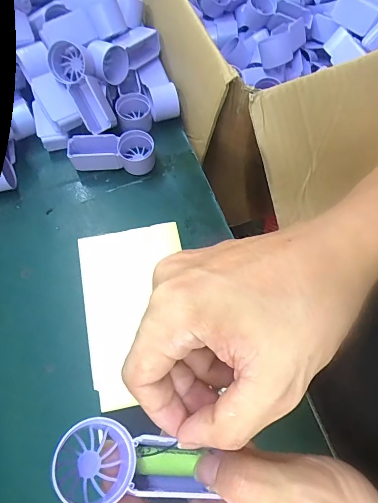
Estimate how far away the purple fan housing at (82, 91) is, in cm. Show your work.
Edge pixels: (56, 41), (110, 128)
Actual span: about 11.1 cm
Span in the image = sqrt((110 - 56)^2 + (128 - 41)^2) = 102 px
Focal length: about 350 px
Depth = focal length * actual span / span in the image = 350 * 11.1 / 102 = 38.1 cm
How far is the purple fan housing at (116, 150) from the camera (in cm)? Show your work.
Edge pixels: (67, 152), (155, 152)
Actual span: about 9.9 cm
Span in the image = 155 - 67 = 88 px
Depth = focal length * actual span / span in the image = 350 * 9.9 / 88 = 39.4 cm
